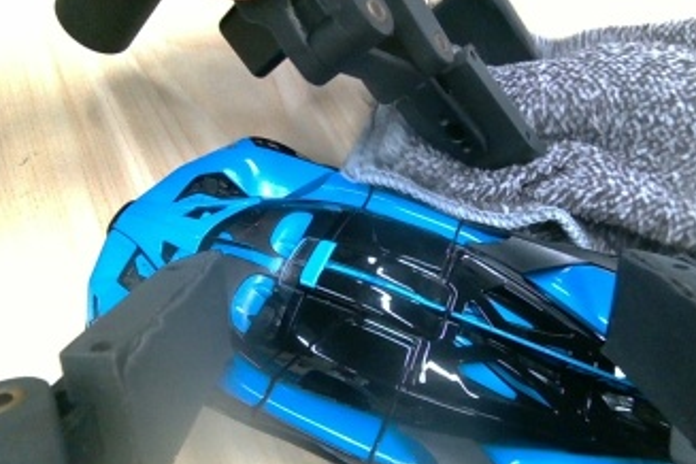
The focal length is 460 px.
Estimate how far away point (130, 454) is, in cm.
6.1
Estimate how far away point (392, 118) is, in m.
0.139
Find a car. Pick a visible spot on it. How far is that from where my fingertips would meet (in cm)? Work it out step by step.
Where the fingertips would meet: pixel (414, 275), depth ≈ 11.2 cm
Car: pixel (418, 318), depth ≈ 9.9 cm
Ahead = object depth - fingertip depth = 9.9 - 11.2 = -1.3 cm
Right of the fingertips ≈ 0.0 cm
Down from the fingertips ≈ 0.8 cm
Total distance = √(ahead² + right² + down²) = √((-1.3)² + 0.0² + 0.8²) = 1.5 cm
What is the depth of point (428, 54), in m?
0.106
